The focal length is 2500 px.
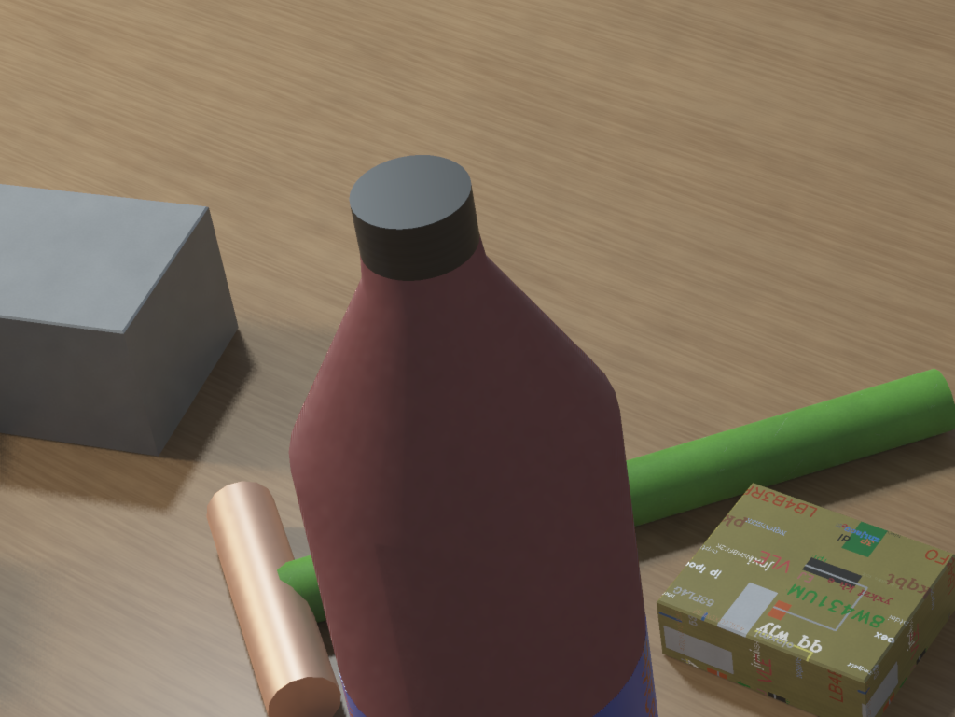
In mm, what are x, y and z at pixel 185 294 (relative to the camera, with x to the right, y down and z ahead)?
(-120, -26, 1026)

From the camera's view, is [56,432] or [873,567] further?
[56,432]

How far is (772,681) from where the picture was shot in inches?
34.36

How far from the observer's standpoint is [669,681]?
89.2 cm

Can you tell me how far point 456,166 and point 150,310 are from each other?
0.407 metres

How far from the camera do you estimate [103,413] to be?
3.329 feet

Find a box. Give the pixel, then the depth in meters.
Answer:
(808, 605), 0.873 meters

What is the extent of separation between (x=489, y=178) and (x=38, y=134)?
0.765 feet

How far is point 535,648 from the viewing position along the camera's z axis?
25.63 inches

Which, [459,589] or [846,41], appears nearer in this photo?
[459,589]

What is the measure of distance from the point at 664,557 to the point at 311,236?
0.878 ft

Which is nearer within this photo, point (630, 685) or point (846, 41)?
point (630, 685)

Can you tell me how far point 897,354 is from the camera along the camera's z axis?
1011mm

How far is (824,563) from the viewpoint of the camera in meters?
0.888

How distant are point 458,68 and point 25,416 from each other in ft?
0.989

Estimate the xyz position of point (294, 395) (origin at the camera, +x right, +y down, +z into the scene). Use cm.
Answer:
(-7.6, 1.5, 104.0)

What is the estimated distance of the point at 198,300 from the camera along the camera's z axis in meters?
1.038

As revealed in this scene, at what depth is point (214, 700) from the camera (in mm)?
914
